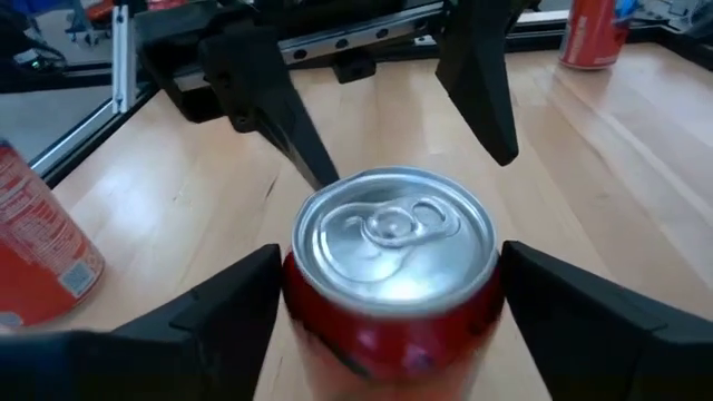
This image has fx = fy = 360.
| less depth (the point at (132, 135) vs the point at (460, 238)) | point at (460, 238) |
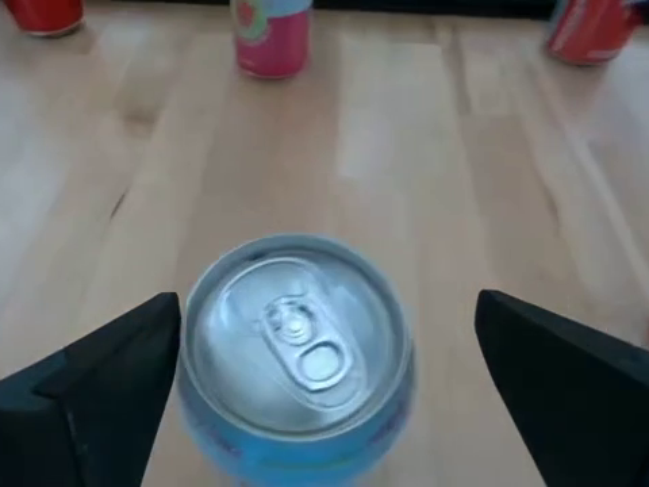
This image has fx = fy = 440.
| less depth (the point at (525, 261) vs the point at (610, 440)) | point at (610, 440) |
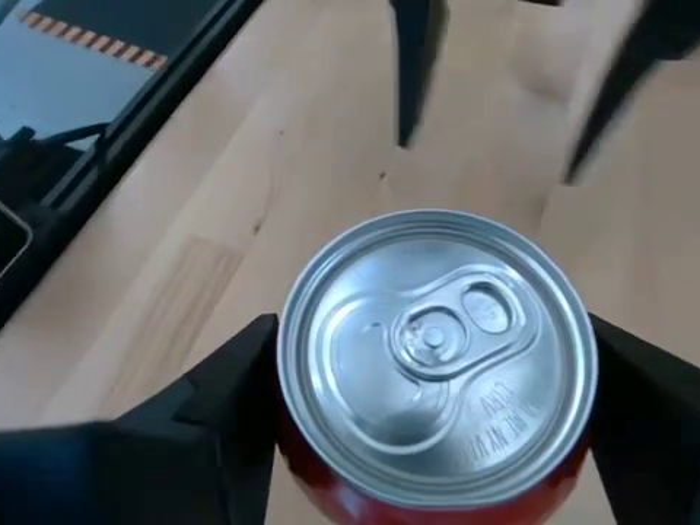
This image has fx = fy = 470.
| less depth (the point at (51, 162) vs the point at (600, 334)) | point at (600, 334) |
